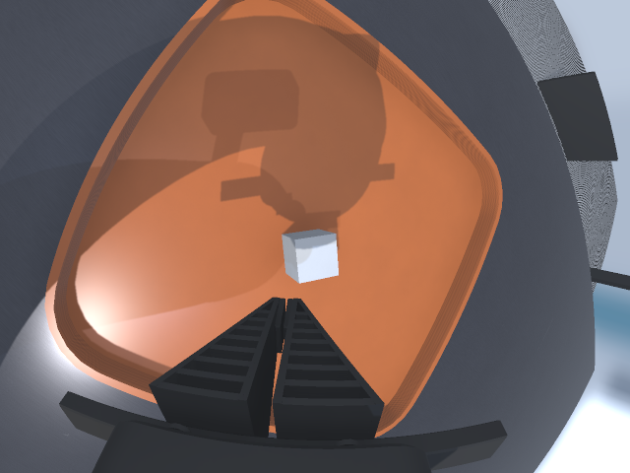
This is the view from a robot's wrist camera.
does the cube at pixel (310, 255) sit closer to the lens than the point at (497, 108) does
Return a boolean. true
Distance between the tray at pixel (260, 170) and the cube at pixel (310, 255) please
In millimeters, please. 66 millimeters
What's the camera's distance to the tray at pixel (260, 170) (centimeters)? 19.7 centimeters
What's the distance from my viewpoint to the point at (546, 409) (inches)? 21.5 inches
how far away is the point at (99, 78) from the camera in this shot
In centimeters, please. 14.7 centimeters
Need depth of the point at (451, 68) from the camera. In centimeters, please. 25.8 centimeters
